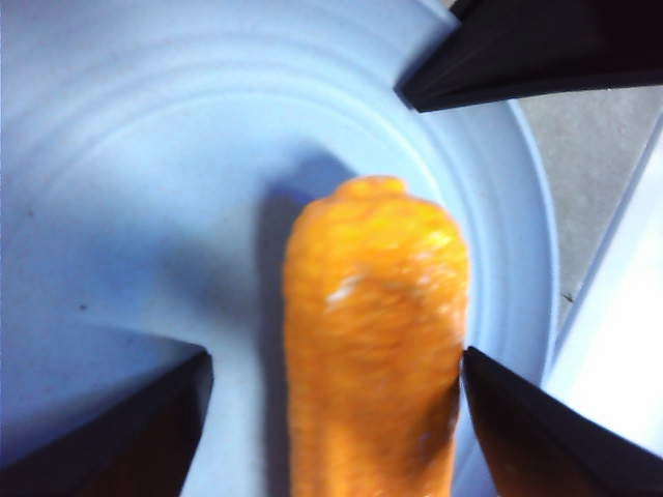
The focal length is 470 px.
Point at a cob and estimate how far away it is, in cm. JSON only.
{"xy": [375, 331], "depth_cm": 10.8}
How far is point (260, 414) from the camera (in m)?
0.142
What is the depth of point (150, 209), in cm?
12.3
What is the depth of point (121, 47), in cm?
11.2
